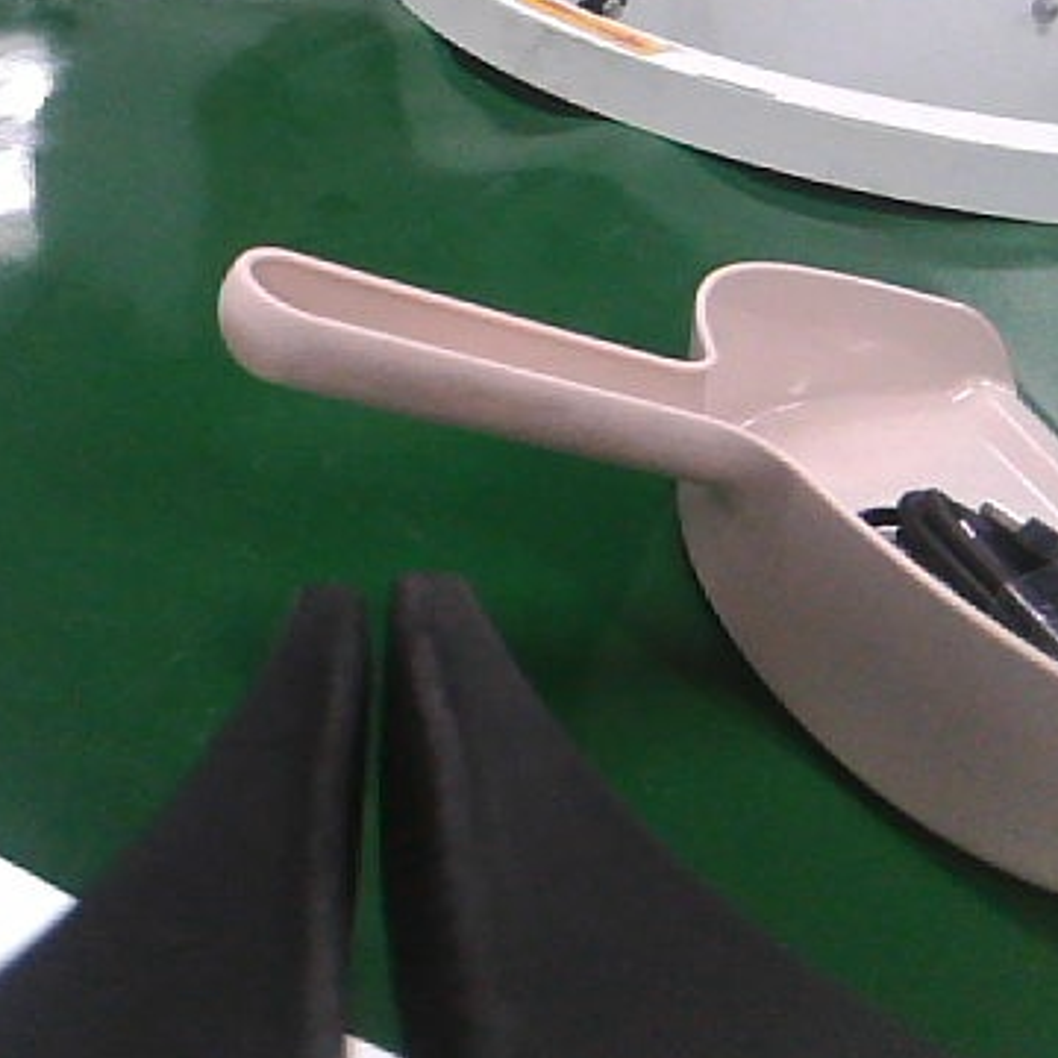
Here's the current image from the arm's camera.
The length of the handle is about 12.2 centimetres.
